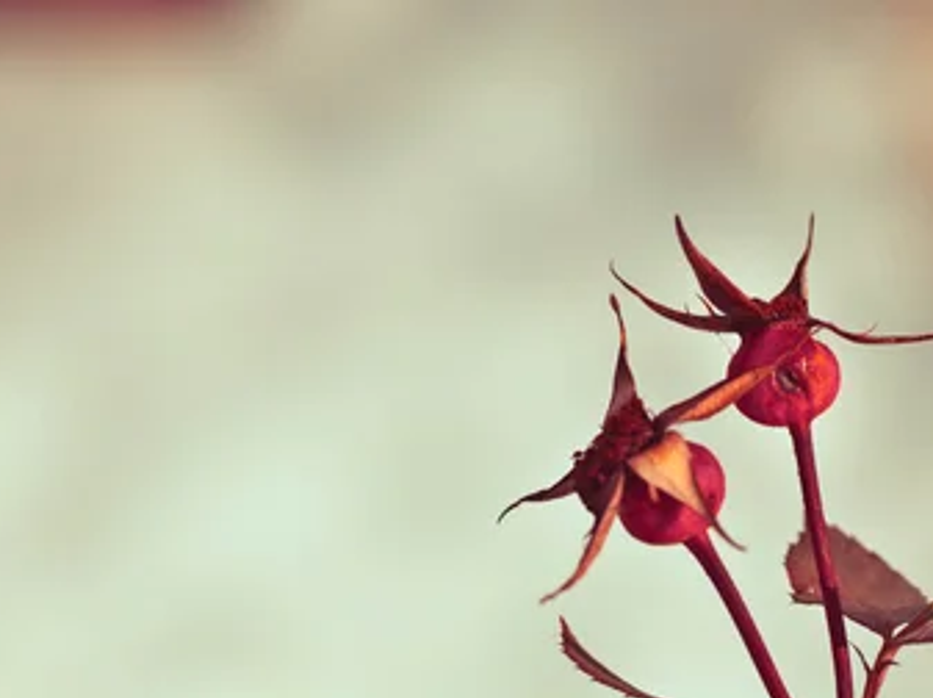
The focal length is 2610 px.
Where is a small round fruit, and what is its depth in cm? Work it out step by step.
Location: (668, 508)
Opposite edges: (627, 530), (721, 475)
Apparent span = sqrt((721 - 627)^2 + (530 - 475)^2) = 109 px
True span ≈ 1.1 cm
Distance from the camera = focal length * true span / apparent span = 2610 * 1.1 / 109 = 26.3 cm
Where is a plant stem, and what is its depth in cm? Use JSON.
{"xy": [826, 588], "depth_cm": 27.8}
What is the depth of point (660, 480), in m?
0.26
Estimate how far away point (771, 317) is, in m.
0.28
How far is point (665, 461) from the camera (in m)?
0.26
